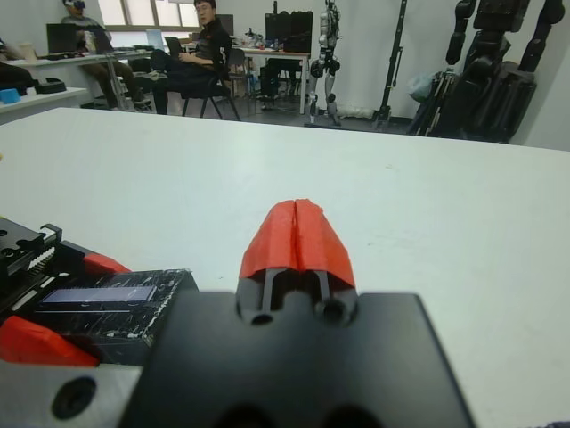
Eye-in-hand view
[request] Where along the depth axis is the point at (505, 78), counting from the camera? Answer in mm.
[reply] 1912 millimeters.
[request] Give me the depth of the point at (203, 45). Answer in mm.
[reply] 2279 millimeters.
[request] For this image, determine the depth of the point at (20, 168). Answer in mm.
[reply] 399 millimeters.
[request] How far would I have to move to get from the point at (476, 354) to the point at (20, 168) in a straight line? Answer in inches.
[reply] 24.2 inches.
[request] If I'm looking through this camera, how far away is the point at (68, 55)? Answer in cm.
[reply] 220.2 centimeters.
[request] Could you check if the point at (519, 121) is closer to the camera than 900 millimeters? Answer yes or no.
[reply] No.
